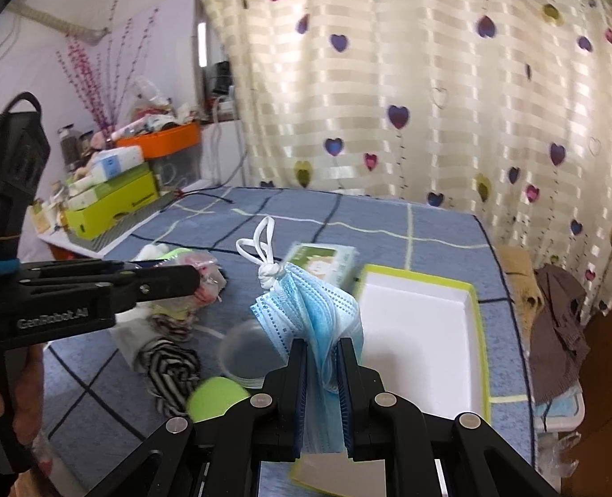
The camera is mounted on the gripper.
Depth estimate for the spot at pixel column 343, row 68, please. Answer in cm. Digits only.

55.6

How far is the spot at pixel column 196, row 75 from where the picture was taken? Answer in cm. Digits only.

74.1

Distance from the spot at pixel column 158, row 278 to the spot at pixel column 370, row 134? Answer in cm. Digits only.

64.3

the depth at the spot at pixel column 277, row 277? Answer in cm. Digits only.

13.5

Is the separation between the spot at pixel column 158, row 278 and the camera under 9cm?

Nope

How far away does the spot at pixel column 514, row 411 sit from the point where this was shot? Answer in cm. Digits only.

18.2

